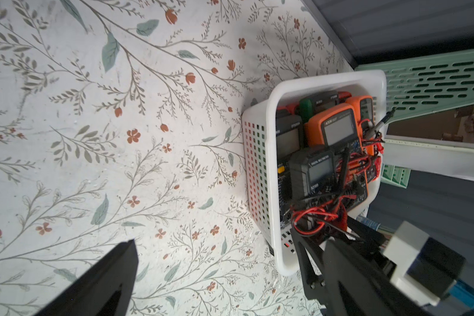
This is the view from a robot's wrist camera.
Input: How much approach distance remains between the fingertips and the multimeter located at (318, 102)? Tell me briefly.
Output: It's 0.272 meters.
Input: distance camera the smooth white plastic basket located at (258, 118)
Tell me briefly.
Output: 0.280 meters or so.
Input: What direction, left or right, puts the gripper in line with the smooth white plastic basket located at (258, 118)? Tell me briefly.
Output: That's right.
Input: Please say if the multimeter located at (318, 102) is on the left or right of the tool. Tell me briefly.
Output: I'd say right.
